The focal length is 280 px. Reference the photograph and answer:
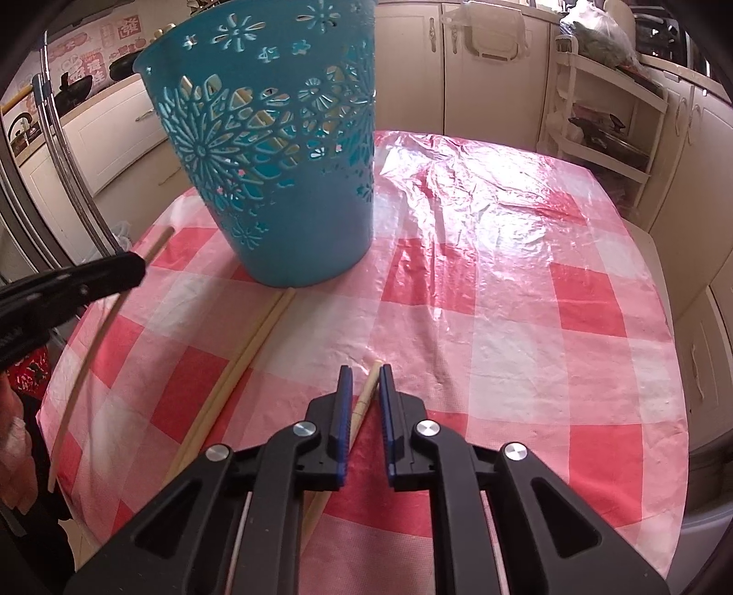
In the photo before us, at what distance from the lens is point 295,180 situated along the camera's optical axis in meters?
0.11

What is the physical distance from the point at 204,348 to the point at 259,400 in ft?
0.18

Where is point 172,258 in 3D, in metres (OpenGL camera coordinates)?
(-0.175, 0.043, -0.209)

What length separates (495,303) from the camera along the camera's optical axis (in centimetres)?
15.0

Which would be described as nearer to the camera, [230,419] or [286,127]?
[286,127]

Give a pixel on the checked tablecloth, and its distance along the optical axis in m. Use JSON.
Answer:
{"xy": [504, 321], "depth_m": 0.142}

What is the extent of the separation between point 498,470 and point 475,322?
0.09 metres

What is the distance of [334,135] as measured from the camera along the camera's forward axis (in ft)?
0.35

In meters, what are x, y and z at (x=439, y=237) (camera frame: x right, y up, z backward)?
(0.051, 0.048, -0.188)

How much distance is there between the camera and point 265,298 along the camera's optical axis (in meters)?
0.17

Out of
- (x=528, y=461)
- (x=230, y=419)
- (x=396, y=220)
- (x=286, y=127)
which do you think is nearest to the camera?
(x=528, y=461)

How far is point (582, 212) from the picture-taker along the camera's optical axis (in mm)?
196

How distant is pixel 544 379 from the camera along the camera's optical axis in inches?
4.65

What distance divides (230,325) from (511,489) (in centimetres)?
16.3

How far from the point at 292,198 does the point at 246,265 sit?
6.9cm

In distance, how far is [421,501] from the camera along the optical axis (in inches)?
3.64

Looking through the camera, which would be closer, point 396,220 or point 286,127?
point 286,127

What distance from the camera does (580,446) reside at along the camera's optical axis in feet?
0.30
